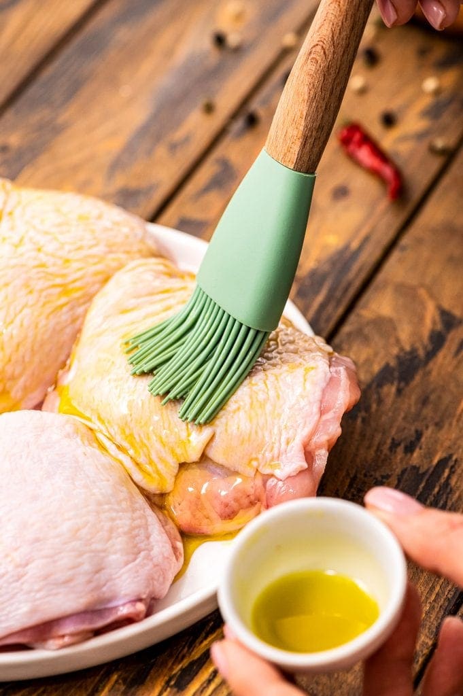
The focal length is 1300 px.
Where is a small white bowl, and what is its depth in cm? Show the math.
Position in the image: (314, 550)
Edge pixels: (221, 582), (404, 564)
Span in the image = √((404 − 221)² + (582 − 564)²) = 184 px
Actual span ≈ 6.1 cm
Depth = focal length × actual span / span in the image = 1300 × 6.1 / 184 = 43.1 cm
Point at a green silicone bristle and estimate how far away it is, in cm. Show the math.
Position in the image: (231, 293)
Edge pixels: (179, 412), (294, 172)
Span in the image = √((294 − 179)² + (412 − 172)²) = 266 px
Actual span ≈ 10.4 cm
Depth = focal length × actual span / span in the image = 1300 × 10.4 / 266 = 50.8 cm
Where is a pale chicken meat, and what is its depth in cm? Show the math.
Position in the image: (222, 448)
Edge pixels: (75, 348), (322, 465)
Span in the image = √((322 − 75)² + (465 − 348)²) = 273 px
Actual span ≈ 10.9 cm
Depth = focal length × actual span / span in the image = 1300 × 10.9 / 273 = 51.9 cm
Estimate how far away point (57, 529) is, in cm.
48.9
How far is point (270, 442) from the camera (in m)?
0.509
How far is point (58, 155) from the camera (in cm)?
71.0
